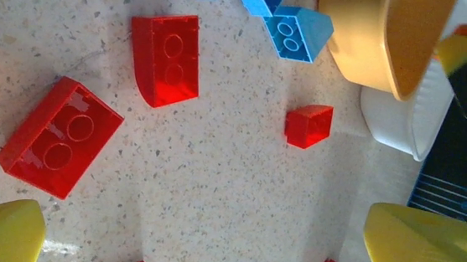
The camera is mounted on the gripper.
1. Is a leftward sweep from the image centre the one that risks meeting the square red brick at (59,136)?
1. no
2. yes
2
2. From the point of view of a person staring straight into this camera, is the square red brick at (59,136) toward their right or left?
1. left
2. right
2
